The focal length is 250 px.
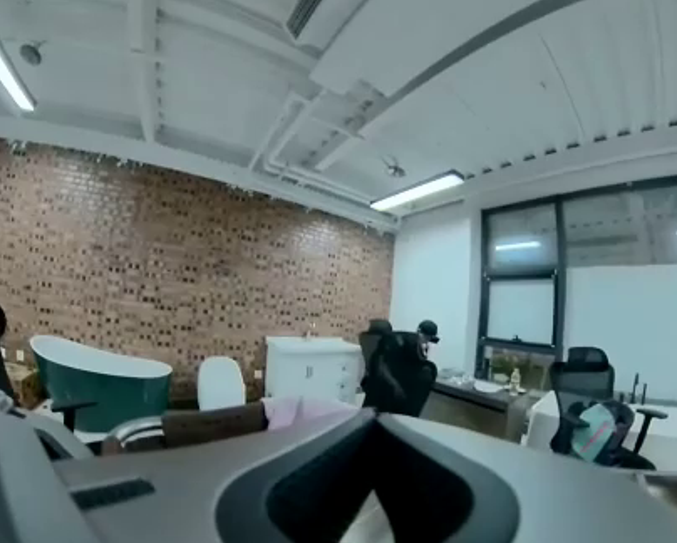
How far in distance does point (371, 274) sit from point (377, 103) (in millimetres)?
2390

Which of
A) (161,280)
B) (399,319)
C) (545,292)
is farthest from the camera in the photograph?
(399,319)

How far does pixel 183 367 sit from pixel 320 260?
2.120m

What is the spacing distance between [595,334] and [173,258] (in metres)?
4.416

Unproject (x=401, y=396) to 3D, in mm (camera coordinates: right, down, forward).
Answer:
(370, 764, 1413)

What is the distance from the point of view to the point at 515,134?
1.876m

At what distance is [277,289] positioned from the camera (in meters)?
3.133

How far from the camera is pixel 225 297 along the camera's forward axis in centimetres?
284.7

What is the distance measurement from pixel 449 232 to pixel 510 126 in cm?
150.9

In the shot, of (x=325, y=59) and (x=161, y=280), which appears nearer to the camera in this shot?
(x=325, y=59)

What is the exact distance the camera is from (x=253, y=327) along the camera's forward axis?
2997mm

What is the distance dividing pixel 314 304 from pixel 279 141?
6.527ft

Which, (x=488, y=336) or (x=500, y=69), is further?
(x=488, y=336)

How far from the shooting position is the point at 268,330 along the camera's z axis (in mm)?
3081

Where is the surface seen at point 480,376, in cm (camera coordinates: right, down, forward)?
(120.1, 90.5, 187.0)

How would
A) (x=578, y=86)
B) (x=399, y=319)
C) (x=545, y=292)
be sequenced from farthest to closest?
(x=399, y=319) → (x=545, y=292) → (x=578, y=86)

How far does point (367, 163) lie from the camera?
2.885m

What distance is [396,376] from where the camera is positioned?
149.1 centimetres

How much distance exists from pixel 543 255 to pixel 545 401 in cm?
154.8

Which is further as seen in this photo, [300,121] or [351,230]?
[351,230]

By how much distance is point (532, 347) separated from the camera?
7.141 ft

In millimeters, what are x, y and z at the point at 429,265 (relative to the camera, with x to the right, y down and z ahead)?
(1222, -85, 3266)

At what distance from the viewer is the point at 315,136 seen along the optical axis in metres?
2.523
